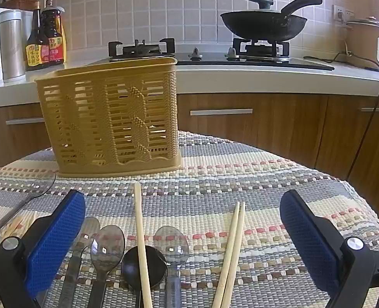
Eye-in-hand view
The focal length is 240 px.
* **the spot at pixel [202, 305] depth:** 13.4 cm
* **the spot at pixel [49, 57] depth:** 76.3 cm
* **the spot at pixel [151, 239] depth:** 18.8 cm
* **the yellow slotted plastic basket at [111, 117] depth:** 24.2 cm
* **the spot at pixel [208, 102] depth:** 46.2 cm
